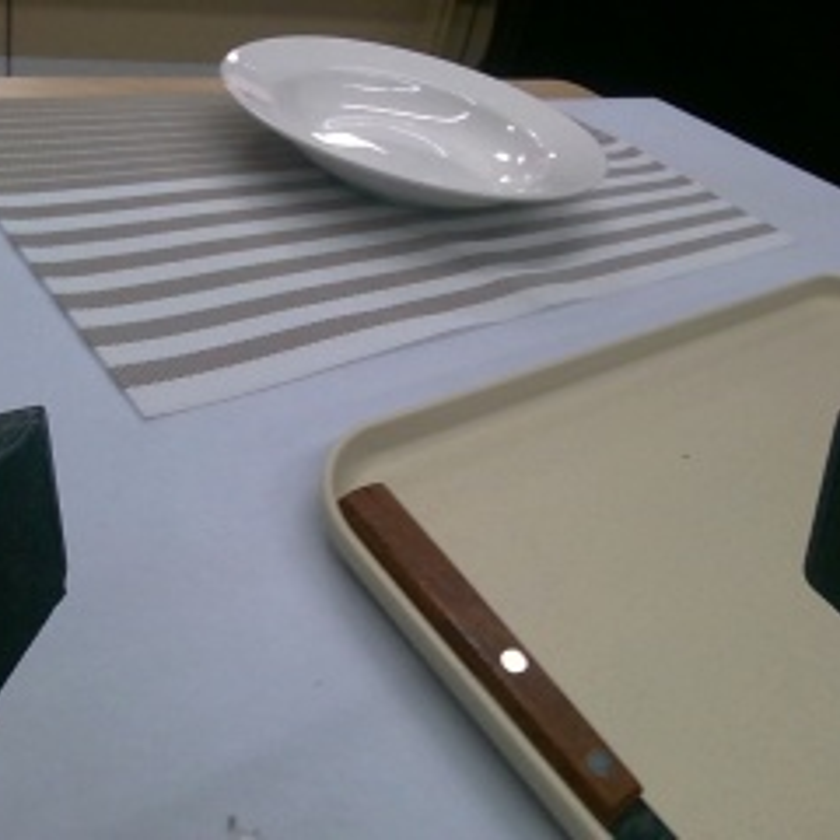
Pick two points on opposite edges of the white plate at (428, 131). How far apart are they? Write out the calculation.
Physical span ≈ 20.3 cm
Opposite edges: (222, 64), (594, 188)
Apparent span = √((594 - 222)² + (188 - 64)²) = 392 px
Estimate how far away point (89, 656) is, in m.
0.169
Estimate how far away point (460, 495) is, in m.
0.231
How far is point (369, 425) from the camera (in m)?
0.226
